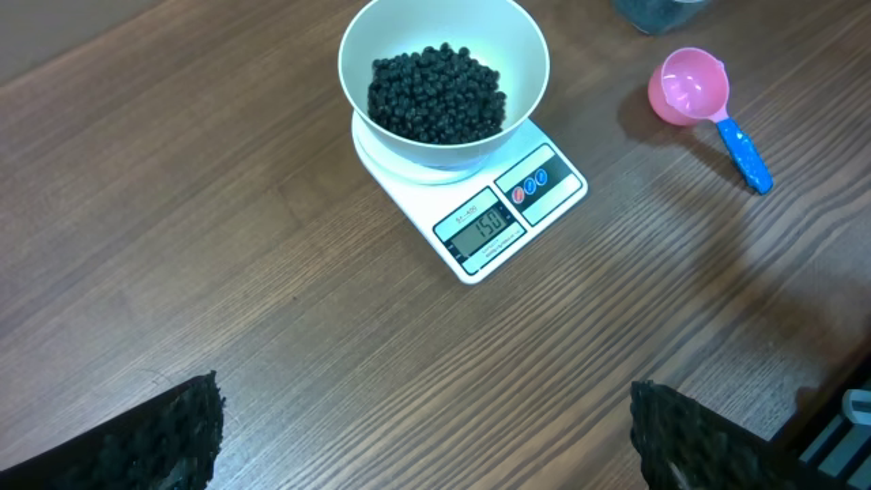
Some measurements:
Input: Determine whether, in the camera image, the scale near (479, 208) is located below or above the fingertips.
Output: above
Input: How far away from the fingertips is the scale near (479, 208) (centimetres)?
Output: ~30.9 cm
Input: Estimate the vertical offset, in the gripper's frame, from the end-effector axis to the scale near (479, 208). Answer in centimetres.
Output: down 7.1 cm
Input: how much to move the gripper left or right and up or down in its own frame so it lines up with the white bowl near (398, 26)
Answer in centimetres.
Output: left 3.5 cm, up 7.6 cm
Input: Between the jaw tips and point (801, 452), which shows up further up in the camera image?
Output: the jaw tips
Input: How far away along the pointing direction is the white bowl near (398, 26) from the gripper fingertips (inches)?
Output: ~14.4 in
